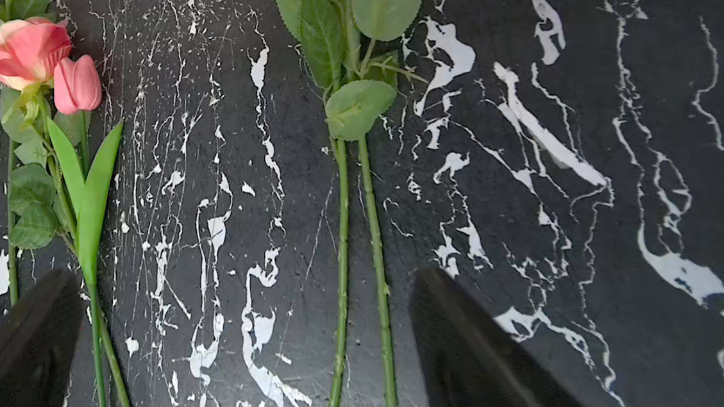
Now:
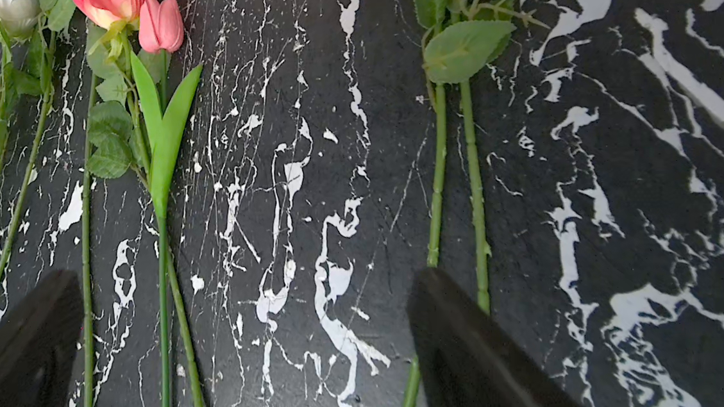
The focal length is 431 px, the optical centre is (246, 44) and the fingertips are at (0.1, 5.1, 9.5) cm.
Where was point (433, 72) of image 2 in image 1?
[333, 127]
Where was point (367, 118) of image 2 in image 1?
[280, 170]
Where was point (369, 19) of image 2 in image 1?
[277, 73]
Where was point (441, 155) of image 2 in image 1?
[344, 204]
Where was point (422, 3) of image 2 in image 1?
[318, 68]
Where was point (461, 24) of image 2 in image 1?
[354, 83]
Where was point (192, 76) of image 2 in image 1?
[113, 135]
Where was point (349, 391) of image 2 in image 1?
out of view
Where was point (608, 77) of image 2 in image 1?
[476, 125]
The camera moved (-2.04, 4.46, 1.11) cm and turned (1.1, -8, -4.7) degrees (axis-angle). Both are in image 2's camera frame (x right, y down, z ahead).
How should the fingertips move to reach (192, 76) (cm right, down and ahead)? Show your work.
In image 1: (113, 135)
Lens distortion: small, but non-square pixels can throw off triangulation
Depth: about 35.0 cm
Right of the camera: about -4.4 cm
Down from the camera: about 2.4 cm
Offset = (right, down, depth) - fingertips = (-4.4, 2.4, 35.0) - (0.1, 5.1, 9.5) = (-4.5, -2.7, 25.5) cm
Is that point where the fingertips would close? no
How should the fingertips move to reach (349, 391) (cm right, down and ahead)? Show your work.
In image 1: out of view, so can't triangulate
Depth: about 23.5 cm
Right of the camera: about 5.7 cm
Down from the camera: about 17.7 cm
Offset = (right, down, depth) - fingertips = (5.7, 17.7, 23.5) - (0.1, 5.1, 9.5) = (5.6, 12.6, 14.0) cm
Is that point where the fingertips would close? no
